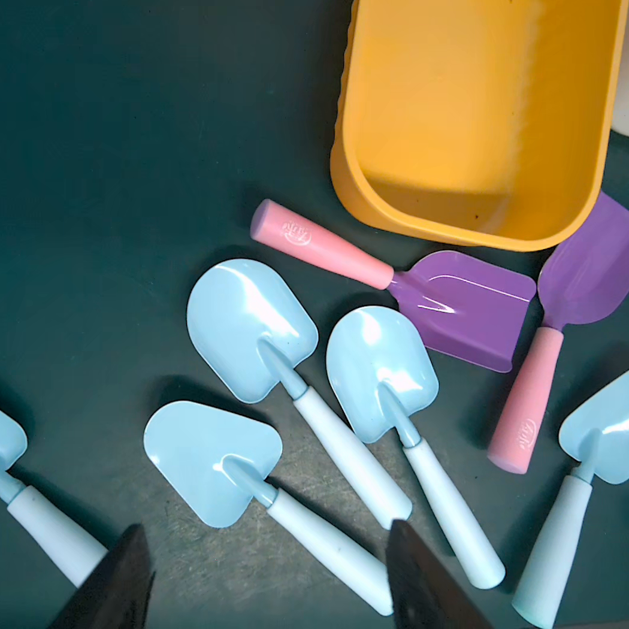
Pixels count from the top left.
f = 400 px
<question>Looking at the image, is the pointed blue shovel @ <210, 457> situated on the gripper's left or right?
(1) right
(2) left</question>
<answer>2</answer>
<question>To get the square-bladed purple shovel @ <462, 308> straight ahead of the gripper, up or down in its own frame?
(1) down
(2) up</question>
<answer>1</answer>
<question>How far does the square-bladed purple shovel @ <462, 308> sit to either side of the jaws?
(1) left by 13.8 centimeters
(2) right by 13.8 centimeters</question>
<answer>2</answer>
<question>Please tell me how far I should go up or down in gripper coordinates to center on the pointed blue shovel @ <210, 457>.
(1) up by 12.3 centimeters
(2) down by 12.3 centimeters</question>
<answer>2</answer>
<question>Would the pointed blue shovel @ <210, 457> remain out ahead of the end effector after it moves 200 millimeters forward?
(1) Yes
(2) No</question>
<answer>2</answer>
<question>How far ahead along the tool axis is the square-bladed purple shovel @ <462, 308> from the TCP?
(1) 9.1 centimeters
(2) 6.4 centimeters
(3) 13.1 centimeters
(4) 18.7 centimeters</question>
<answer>4</answer>
